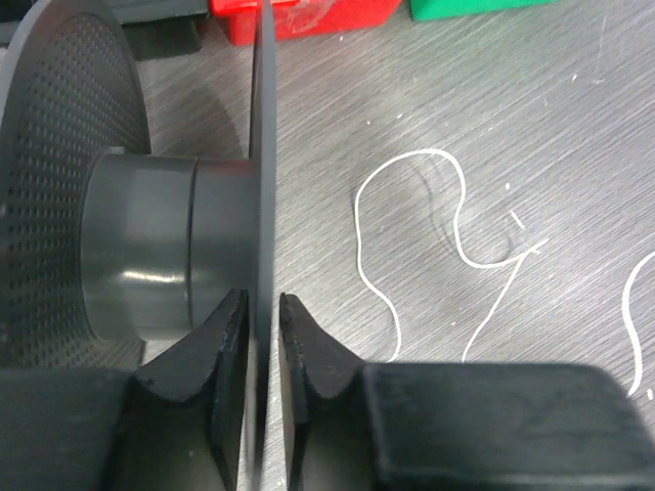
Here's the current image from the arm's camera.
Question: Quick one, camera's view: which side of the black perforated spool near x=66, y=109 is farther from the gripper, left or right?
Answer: left

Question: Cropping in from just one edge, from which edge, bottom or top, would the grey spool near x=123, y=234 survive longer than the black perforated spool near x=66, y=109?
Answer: top

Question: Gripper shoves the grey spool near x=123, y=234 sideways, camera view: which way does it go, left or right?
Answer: left

